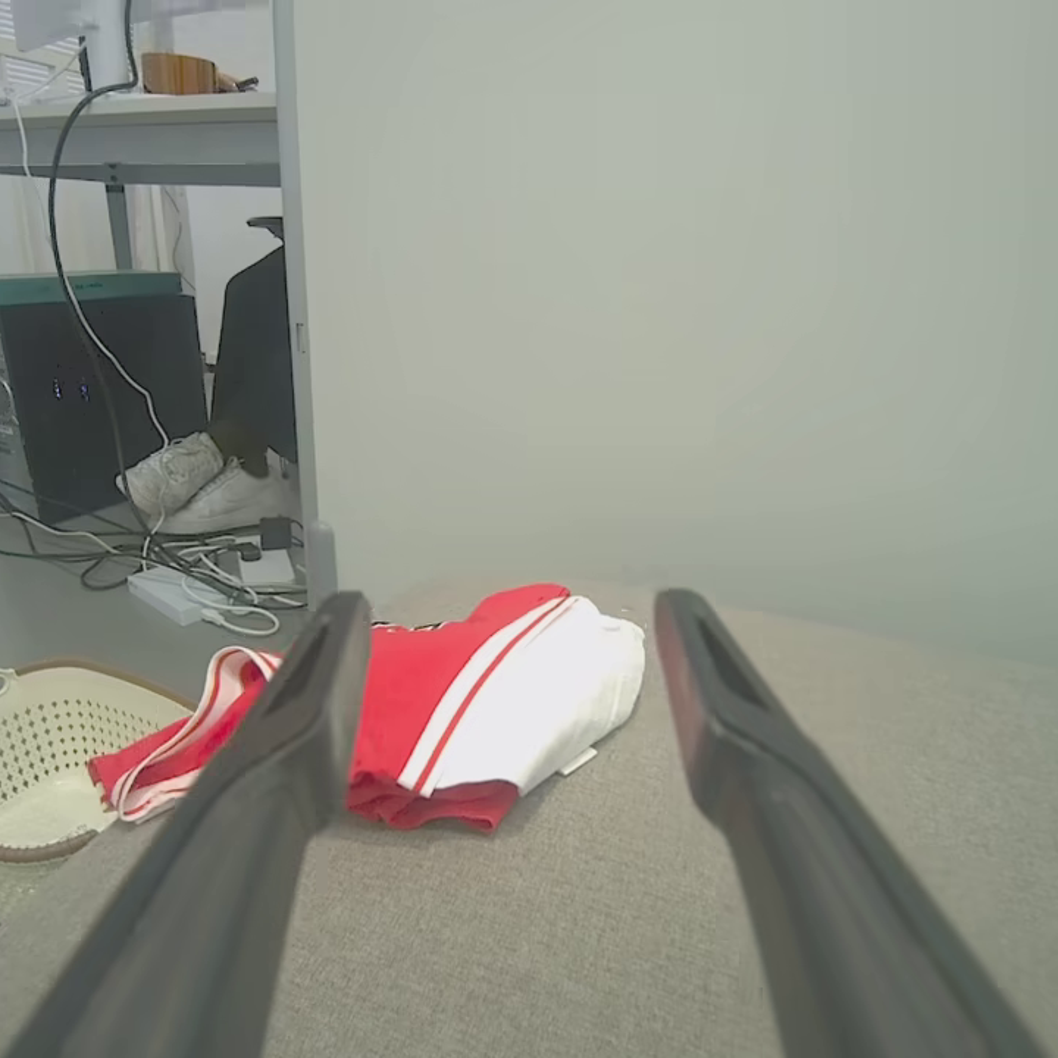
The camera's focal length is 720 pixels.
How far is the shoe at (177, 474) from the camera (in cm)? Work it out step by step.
Actual size ≈ 21.3 cm
Edge pixels: (134, 502), (217, 450)
Size in the image = √((217 - 134)² + (502 - 450)²) = 98 px
Depth = focal length · actual size / size in the image = 720 · 21.3 / 98 = 156.5 cm
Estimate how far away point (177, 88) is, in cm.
95.4
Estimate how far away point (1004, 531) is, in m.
0.721
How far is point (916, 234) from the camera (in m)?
0.659
